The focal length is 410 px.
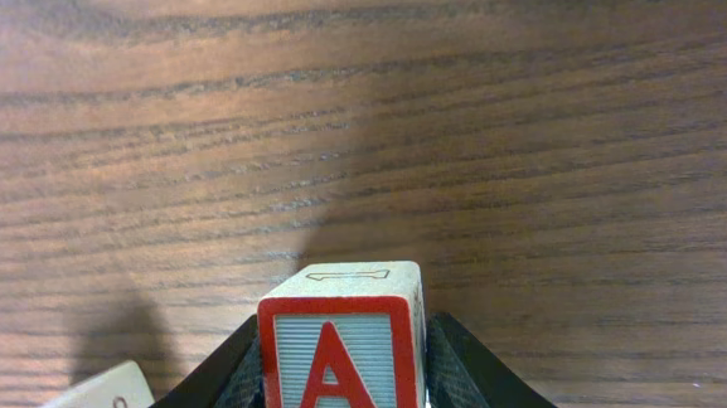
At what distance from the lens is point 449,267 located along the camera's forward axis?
102 millimetres

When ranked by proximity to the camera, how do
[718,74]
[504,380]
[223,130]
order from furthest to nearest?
[223,130]
[718,74]
[504,380]

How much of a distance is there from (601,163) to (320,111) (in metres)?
0.068

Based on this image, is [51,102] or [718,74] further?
[51,102]

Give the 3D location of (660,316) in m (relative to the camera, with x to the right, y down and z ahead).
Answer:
(0.066, 0.025, 0.094)

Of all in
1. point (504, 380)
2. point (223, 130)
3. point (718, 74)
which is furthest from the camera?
point (223, 130)

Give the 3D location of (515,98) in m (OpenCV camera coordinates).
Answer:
(0.036, -0.025, 0.097)

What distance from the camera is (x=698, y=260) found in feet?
0.302

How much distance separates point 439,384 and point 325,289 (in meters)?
0.030

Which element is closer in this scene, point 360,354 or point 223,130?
point 360,354

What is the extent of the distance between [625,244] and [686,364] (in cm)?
2.9

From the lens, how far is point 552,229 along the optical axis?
97 millimetres

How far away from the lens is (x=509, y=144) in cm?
9.8

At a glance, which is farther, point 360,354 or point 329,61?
point 329,61

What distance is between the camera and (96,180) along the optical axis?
12.1 centimetres

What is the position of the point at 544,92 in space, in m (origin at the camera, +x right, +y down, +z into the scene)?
(0.042, -0.026, 0.095)

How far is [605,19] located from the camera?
92 mm

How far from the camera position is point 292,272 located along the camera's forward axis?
11.0 centimetres

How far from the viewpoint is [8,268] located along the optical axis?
130 millimetres

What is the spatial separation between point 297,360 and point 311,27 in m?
0.081

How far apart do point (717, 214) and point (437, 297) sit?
0.063 m

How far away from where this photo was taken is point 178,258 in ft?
0.384

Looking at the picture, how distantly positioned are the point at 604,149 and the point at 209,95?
0.101 meters
